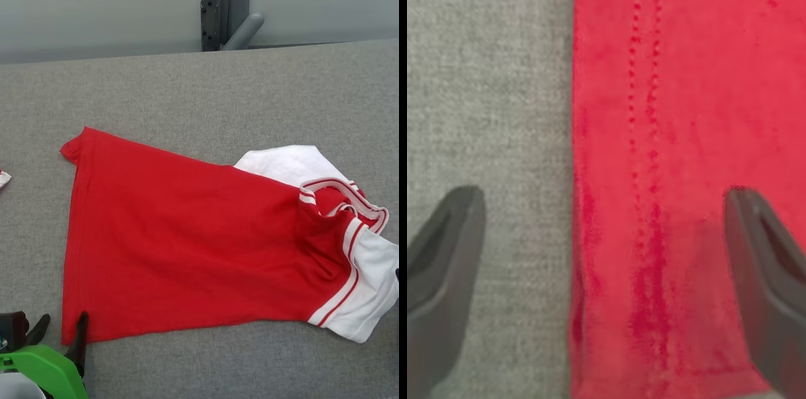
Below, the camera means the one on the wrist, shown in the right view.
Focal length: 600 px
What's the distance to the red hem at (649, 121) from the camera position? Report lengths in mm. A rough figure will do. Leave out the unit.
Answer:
116
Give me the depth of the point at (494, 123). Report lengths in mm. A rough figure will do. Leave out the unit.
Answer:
112
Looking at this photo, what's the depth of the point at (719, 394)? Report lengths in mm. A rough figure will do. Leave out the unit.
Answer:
107
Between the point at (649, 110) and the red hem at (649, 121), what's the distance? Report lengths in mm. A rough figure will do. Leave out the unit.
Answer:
2
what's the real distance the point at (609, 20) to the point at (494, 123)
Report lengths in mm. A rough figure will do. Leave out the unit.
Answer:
32
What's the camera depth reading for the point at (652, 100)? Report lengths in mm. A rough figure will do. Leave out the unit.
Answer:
117
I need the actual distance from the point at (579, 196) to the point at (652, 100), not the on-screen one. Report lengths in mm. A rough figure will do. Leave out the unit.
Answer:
24
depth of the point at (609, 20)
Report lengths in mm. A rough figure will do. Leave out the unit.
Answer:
119
